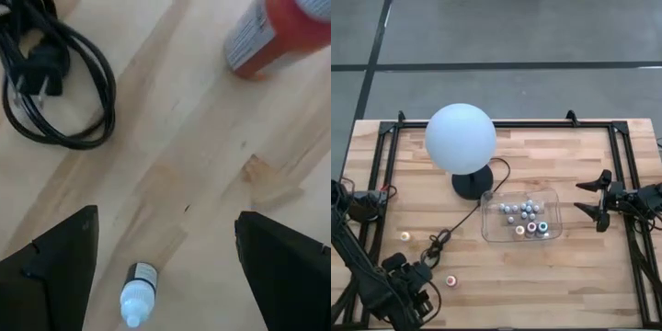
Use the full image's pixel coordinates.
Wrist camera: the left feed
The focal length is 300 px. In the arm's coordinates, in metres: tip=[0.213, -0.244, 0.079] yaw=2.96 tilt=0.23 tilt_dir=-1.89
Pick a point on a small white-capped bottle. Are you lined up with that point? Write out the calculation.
Small white-capped bottle: at (140, 293)
Where the gripper would land: (155, 182)
Error right in the image ≈ -0.011 m
Error up in the image ≈ -0.059 m
Image right, in the arm's axes = (cos(yaw), sin(yaw)) = (cos(2.96), sin(2.96)) = (-0.984, 0.181)
Image up, in the arm's axes = (-sin(yaw), cos(yaw)) = (-0.181, -0.984)
Move = error right * image right + error up * image up = -0.011 * (-0.984, 0.181) + (-0.059) * (-0.181, -0.984) = (0.022, 0.056) m
Target = tip + move = (0.213, -0.244) + (0.022, 0.056) = (0.235, -0.188) m
Distance to move = sqrt(0.022^2 + 0.056^2) = 0.060 m
Lined up (within 0.02 m)? 0.060 >= 0.02, so no
